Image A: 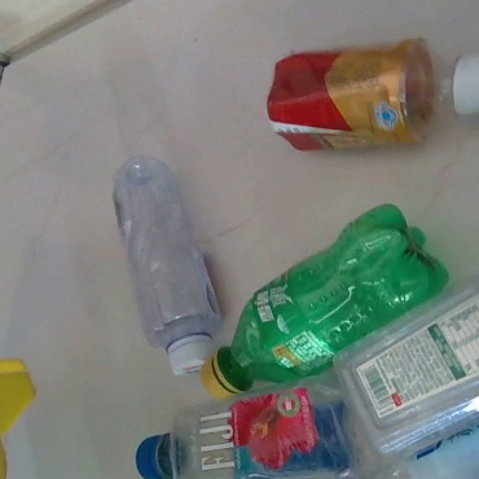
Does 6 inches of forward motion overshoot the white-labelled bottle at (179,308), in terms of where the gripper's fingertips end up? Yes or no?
No
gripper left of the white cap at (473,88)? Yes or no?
Yes
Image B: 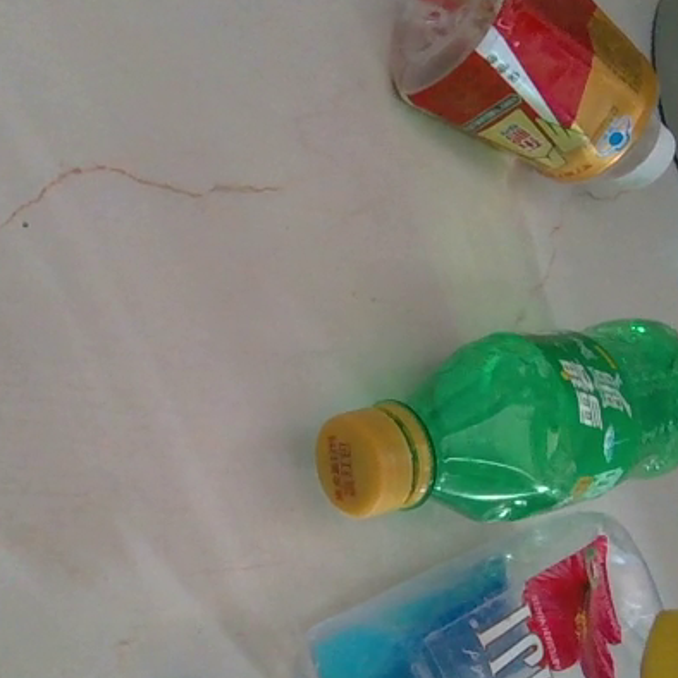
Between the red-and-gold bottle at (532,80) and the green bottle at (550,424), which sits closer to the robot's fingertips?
green bottle
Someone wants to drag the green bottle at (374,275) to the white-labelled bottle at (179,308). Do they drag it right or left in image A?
left
